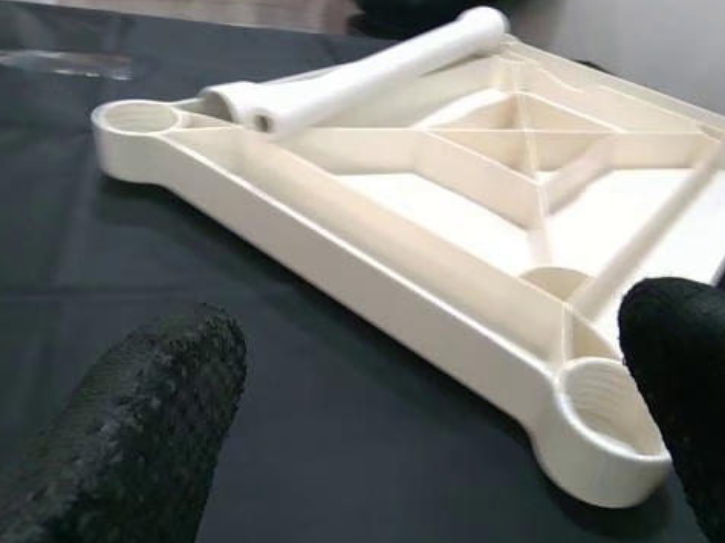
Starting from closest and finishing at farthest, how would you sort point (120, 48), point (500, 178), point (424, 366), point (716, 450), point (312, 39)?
point (716, 450), point (424, 366), point (500, 178), point (120, 48), point (312, 39)

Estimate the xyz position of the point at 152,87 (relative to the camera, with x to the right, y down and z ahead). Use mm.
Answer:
(-187, -164, 561)

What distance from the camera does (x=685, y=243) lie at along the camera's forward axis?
43.0cm

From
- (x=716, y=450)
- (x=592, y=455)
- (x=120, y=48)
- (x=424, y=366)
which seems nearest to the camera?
(x=716, y=450)

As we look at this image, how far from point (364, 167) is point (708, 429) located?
0.393m

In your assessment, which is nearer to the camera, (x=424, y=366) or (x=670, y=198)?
(x=424, y=366)

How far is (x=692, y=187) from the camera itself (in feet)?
1.630

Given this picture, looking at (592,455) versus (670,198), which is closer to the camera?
(592,455)

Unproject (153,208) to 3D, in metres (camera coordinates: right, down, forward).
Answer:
(-0.130, -0.039, 0.393)

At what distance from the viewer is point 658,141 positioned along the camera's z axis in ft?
1.764

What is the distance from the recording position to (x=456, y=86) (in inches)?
23.82

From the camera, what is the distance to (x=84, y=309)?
0.305 metres

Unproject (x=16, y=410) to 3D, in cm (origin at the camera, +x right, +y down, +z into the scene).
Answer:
(-13.5, 5.4, 24.8)

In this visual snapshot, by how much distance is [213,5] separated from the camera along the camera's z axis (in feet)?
3.764

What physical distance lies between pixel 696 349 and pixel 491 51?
0.633 m

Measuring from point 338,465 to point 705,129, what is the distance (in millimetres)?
535

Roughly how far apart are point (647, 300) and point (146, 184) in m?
0.379

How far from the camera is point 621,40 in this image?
0.870m

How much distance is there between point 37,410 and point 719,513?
246 mm

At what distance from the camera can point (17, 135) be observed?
0.443 meters

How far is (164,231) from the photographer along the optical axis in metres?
0.374

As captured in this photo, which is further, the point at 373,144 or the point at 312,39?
the point at 312,39

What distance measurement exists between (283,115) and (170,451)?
1.245ft
